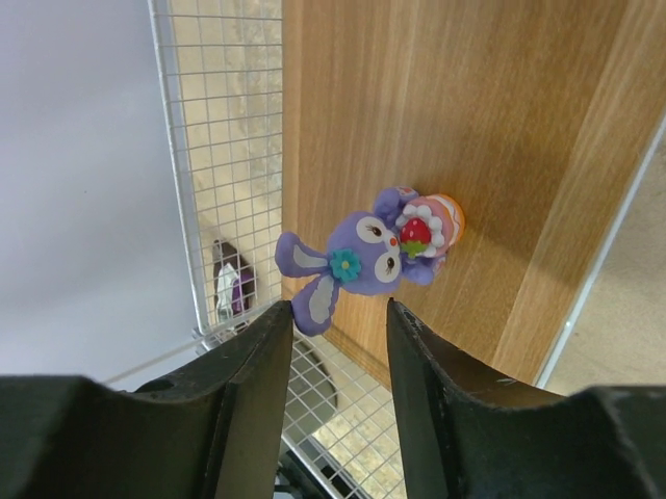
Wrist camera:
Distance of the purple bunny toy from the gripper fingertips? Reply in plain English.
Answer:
About 0.9 inches straight-line.
